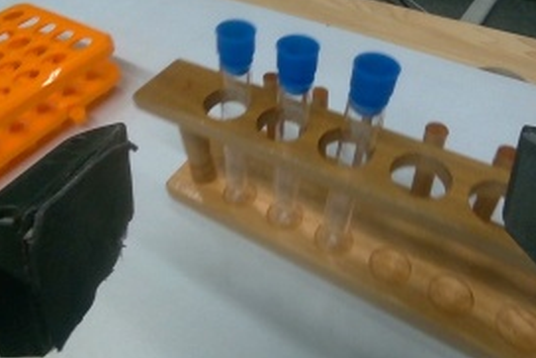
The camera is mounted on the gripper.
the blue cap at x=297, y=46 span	2 centimeters
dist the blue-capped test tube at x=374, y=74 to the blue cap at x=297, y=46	3 centimeters
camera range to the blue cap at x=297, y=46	16 centimeters
